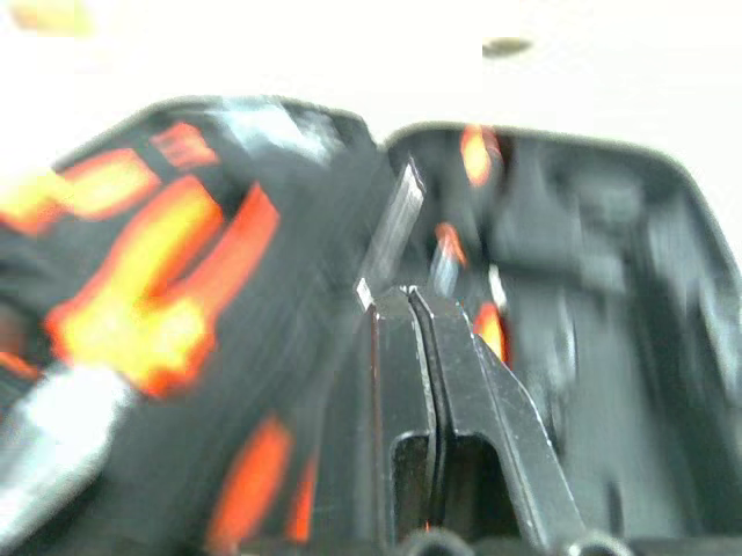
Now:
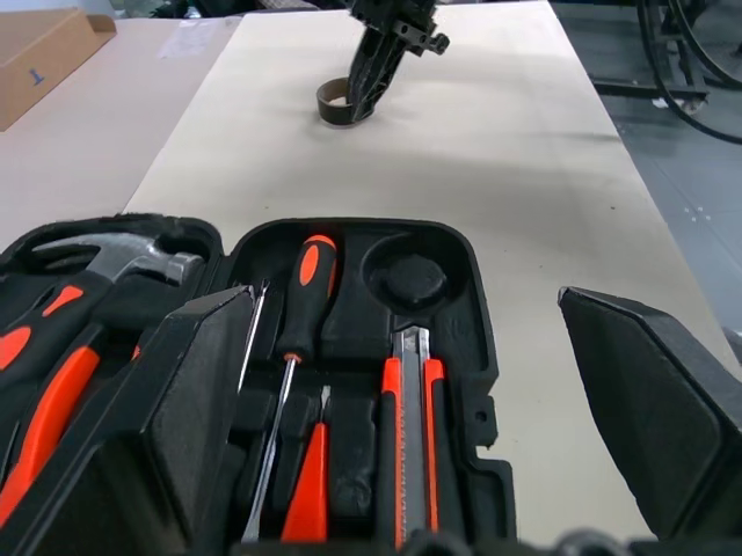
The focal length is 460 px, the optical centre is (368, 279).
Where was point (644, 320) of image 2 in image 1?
on the gripper
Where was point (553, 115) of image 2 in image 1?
out of view
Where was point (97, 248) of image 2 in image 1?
hidden
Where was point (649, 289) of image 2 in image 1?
out of view
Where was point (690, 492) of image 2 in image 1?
on the gripper
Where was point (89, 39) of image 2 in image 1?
out of view
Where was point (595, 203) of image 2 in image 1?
out of view
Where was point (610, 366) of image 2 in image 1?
on the gripper
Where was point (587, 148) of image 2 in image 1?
out of view
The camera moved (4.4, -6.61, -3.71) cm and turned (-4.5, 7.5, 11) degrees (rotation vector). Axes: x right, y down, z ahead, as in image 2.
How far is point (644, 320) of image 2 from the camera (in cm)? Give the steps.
Same point in image 1: it moves with the camera, so can't triangulate
Estimated depth ≈ 7.5 cm
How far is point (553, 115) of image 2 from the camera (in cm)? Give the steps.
Same point in image 1: out of view, so can't triangulate
Estimated depth ≈ 39.3 cm
